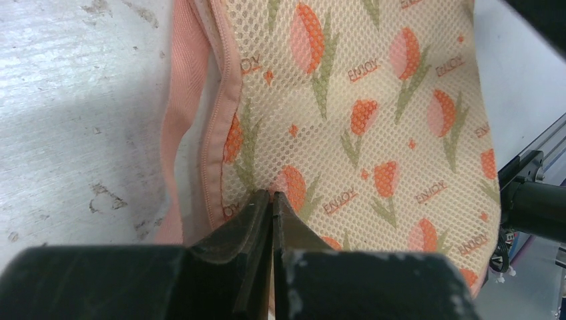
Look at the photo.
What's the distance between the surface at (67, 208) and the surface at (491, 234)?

Approximately 0.233 m

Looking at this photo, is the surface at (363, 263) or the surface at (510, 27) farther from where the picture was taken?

The surface at (510, 27)

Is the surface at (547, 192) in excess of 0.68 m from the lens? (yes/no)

No

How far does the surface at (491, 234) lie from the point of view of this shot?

Approximately 0.185 m

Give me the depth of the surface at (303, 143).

Approximately 0.147 m

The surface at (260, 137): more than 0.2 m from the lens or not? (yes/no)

No

